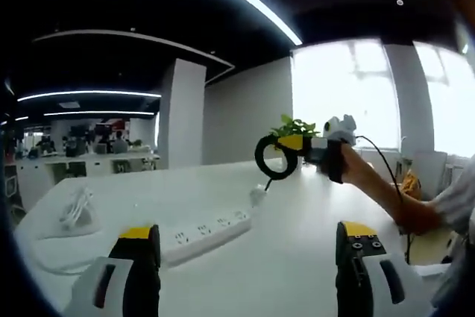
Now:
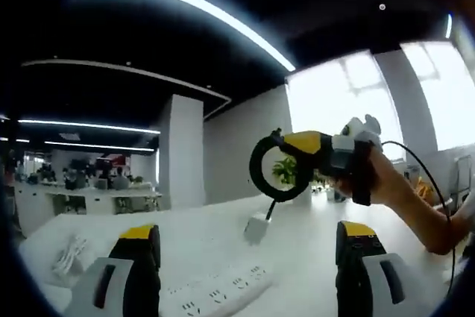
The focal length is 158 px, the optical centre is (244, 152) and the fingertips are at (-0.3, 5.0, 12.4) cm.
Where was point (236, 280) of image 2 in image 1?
[220, 219]
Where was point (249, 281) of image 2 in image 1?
[231, 221]
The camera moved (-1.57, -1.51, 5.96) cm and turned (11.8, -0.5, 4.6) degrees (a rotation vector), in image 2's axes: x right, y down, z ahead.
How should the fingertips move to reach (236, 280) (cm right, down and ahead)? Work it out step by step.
In image 1: (220, 219)
Lens distortion: too large to triangulate
Depth by eye ≈ 18.6 cm
Right of the camera ≈ -1.2 cm
Down from the camera ≈ 20.0 cm
From the fingertips = (right, down, depth) - fingertips = (-1.2, 20.0, 18.6) - (-0.3, 5.0, 12.4) = (-0.9, 15.0, 6.2) cm
If I closed now, would that point be between the fingertips? no
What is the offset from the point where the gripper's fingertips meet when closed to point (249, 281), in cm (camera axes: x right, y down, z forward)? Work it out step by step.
In image 1: (231, 221)
Lens distortion: too large to triangulate
Depth by eye ≈ 18.7 cm
Right of the camera ≈ 0.8 cm
Down from the camera ≈ 20.3 cm
From the fingertips = (right, down, depth) - fingertips = (0.8, 20.3, 18.7) - (-0.3, 5.0, 12.4) = (1.1, 15.3, 6.3) cm
If I closed now, would that point be between the fingertips? no
